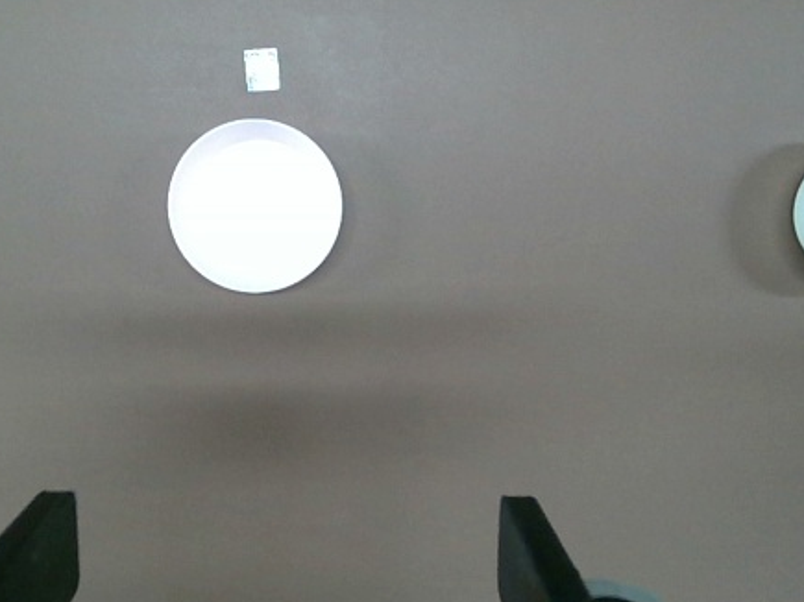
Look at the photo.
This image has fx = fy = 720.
Does the pink bowl at x=257, y=205 fit in 100 millimeters of space side to side? Write 1 for yes and 0 for no.
0
Estimate the true distance between the small white tag at x=265, y=69 and the pink bowl at x=257, y=205.
about 101 millimeters
